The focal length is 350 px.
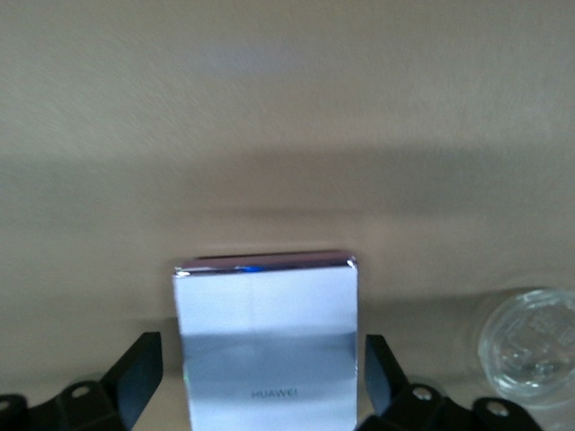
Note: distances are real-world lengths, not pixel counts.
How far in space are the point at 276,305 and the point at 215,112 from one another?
86 mm

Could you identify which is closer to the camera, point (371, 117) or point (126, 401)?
point (126, 401)

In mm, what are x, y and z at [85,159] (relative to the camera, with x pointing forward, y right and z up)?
(149, -88, 25)

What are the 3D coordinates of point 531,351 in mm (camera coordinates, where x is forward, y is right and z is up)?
(173, 121, -68)

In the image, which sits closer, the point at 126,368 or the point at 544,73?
the point at 126,368

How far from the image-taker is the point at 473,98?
0.149 metres

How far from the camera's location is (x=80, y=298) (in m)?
0.160

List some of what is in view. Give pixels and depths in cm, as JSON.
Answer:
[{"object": "phone", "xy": [266, 340], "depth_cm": 15.3}]

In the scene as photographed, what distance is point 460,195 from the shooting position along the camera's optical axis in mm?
157

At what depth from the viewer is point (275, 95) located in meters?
0.147

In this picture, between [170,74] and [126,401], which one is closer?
[126,401]

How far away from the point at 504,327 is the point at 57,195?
0.218 metres

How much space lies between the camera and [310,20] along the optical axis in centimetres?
14.2

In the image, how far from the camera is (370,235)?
159 mm

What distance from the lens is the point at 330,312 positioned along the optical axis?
15.2cm

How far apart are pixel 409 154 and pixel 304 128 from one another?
4.8 cm

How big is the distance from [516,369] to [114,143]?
0.220 metres

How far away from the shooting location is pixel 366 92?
5.81 inches
